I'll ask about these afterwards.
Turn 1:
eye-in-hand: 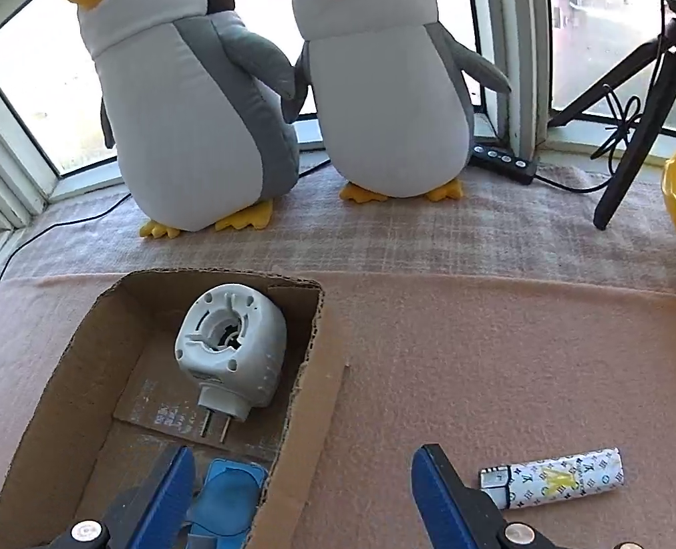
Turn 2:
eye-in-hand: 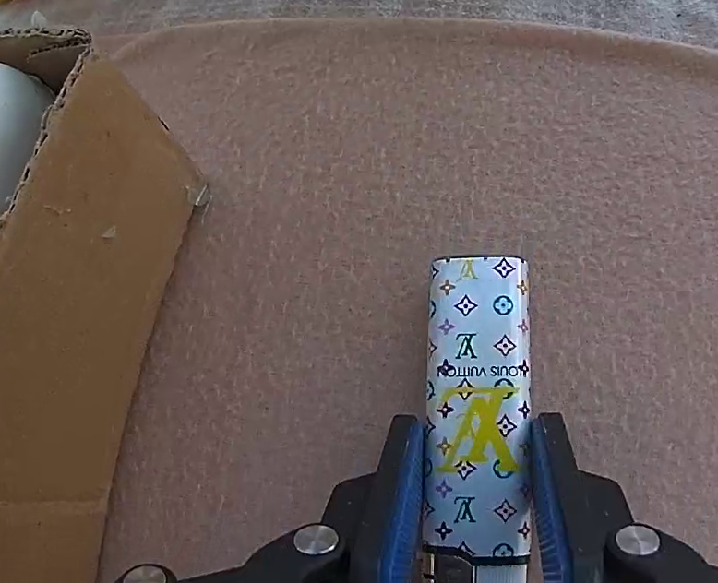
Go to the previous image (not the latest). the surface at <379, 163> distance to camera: 0.314 m
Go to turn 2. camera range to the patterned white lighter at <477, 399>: 0.108 m
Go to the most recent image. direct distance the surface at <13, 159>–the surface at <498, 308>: 0.122 m
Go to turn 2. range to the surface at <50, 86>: 0.134 m
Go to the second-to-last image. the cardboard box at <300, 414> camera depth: 0.170 m
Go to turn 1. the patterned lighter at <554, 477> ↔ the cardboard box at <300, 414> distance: 0.130 m
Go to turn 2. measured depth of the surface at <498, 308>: 0.116 m
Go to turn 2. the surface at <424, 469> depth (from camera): 0.107 m
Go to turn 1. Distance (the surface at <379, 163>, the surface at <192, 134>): 0.150 m
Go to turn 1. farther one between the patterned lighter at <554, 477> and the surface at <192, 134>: The surface at <192, 134>
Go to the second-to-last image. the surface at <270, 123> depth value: 0.327 m
